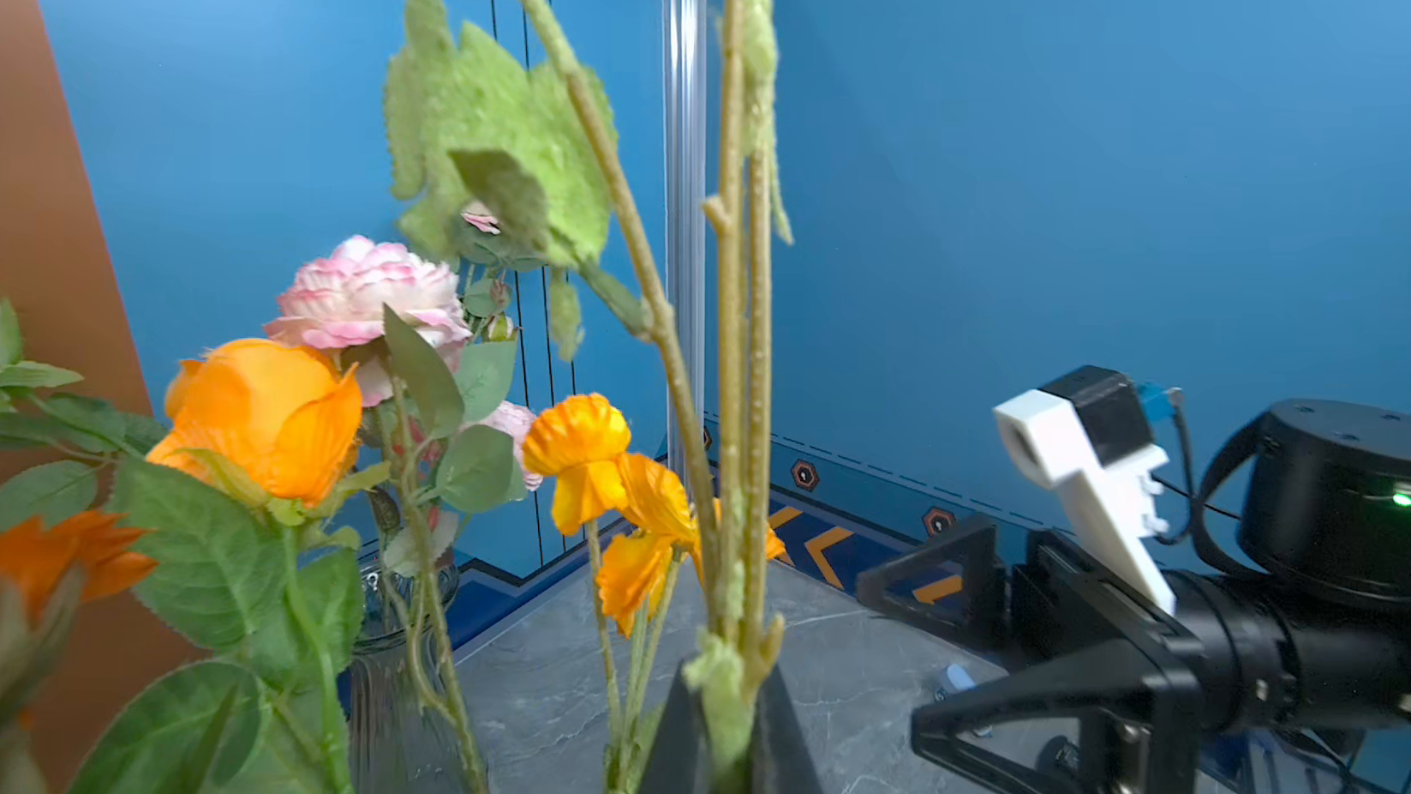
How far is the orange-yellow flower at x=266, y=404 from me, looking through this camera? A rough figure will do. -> approx. 20 cm
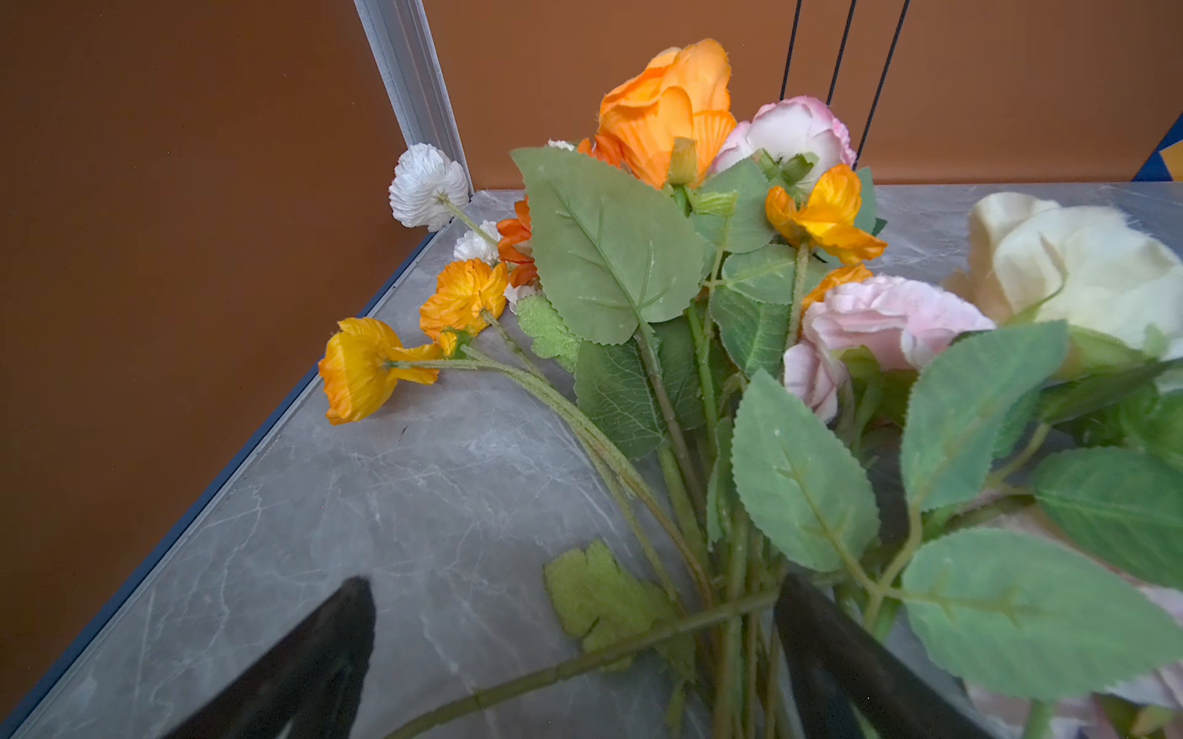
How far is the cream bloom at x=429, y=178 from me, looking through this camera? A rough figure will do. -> approx. 29 cm
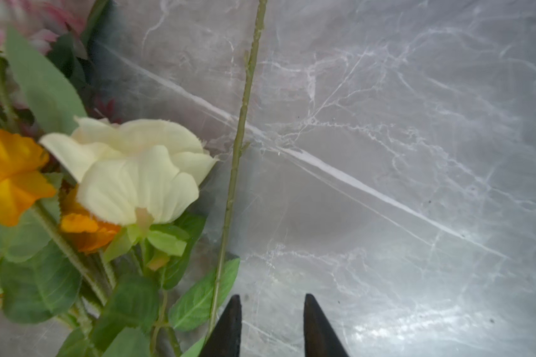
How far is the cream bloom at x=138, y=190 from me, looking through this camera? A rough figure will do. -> approx. 10 cm
